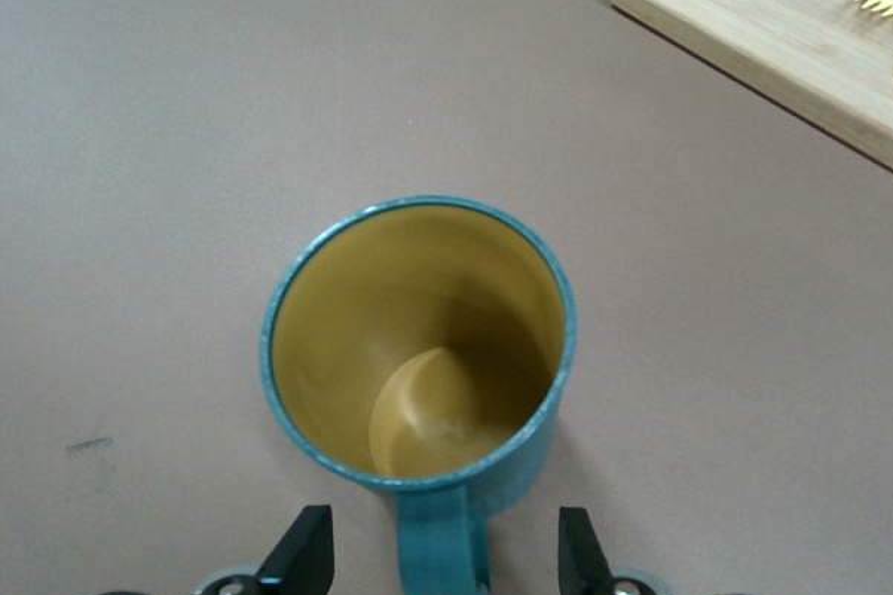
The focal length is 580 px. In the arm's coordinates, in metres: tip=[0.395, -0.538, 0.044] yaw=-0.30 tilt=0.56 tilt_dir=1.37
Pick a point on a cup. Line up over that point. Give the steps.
Cup: at (418, 338)
Where the gripper would land: (444, 554)
Offset right in the picture ≈ -0.015 m
Offset up in the picture ≈ 0.087 m
Picture right, in the arm's axes = (cos(yaw), sin(yaw)) = (cos(-0.30), sin(-0.30)) = (0.955, -0.296)
Picture up, in the arm's axes = (-sin(yaw), cos(yaw)) = (0.296, 0.955)
Move = offset right × picture right + offset up × picture up = -0.015 × (0.955, -0.296) + 0.087 × (0.296, 0.955) = (0.011, 0.088) m
Goal = tip + move = (0.395, -0.538) + (0.011, 0.088) = (0.406, -0.450) m
Length of the move = √(0.011² + 0.088²) = 0.089 m
Lined up before moving (within 0.02 m)? 0.089 ≥ 0.02, so no
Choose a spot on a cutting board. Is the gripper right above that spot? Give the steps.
Cutting board: at (791, 33)
Where the gripper would land: (444, 554)
Offset right in the picture ≈ 0.176 m
Offset up in the picture ≈ 0.254 m
Picture right, in the arm's axes = (cos(yaw), sin(yaw)) = (cos(-0.30), sin(-0.30)) = (0.955, -0.296)
Picture up, in the arm's axes = (-sin(yaw), cos(yaw)) = (0.296, 0.955)
Move = offset right × picture right + offset up × picture up = 0.176 × (0.955, -0.296) + 0.254 × (0.296, 0.955) = (0.243, 0.190) m
Goal = tip + move = (0.395, -0.538) + (0.243, 0.190) = (0.638, -0.348) m
Length of the move = √(0.243² + 0.190²) = 0.308 m
Lined up (within 0.02 m)? 0.308 ≥ 0.02, so no
